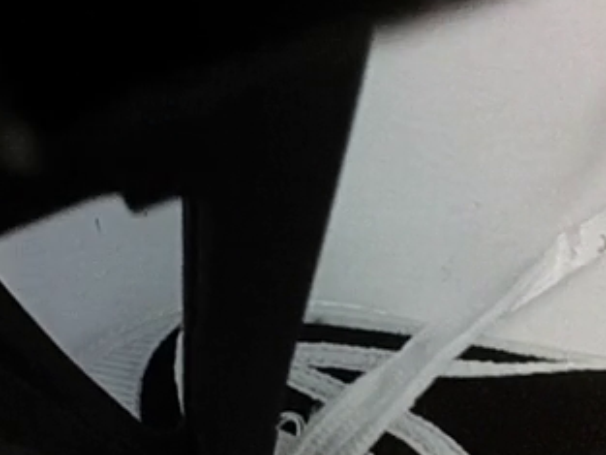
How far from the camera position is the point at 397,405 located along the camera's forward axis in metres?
0.124

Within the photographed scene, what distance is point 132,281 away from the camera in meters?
0.233

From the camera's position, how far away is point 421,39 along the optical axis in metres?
0.206

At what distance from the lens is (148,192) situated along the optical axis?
0.159ft

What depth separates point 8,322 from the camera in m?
0.078

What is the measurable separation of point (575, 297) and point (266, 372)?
0.407ft

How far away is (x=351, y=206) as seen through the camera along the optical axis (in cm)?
20.2

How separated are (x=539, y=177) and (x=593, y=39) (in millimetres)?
47

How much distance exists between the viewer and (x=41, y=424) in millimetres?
69

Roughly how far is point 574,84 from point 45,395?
0.166m

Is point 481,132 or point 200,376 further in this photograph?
point 481,132

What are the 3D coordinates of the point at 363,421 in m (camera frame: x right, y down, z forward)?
(0.012, 0.038, 0.125)

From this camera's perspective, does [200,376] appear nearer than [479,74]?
Yes

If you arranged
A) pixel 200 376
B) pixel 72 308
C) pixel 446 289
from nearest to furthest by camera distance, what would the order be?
pixel 200 376 → pixel 446 289 → pixel 72 308

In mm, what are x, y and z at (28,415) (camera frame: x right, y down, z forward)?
(-31, 21, 68)

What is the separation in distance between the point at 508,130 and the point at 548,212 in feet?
0.090

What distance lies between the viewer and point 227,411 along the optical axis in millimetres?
71

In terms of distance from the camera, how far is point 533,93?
18.5 cm

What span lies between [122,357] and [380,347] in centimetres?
11.9

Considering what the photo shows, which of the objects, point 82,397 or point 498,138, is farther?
point 498,138

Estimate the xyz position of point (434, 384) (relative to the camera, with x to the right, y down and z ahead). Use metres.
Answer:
(0.026, 0.030, 0.125)

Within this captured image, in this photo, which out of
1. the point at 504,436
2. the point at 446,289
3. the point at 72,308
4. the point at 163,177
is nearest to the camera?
the point at 163,177

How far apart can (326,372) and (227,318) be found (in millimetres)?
86
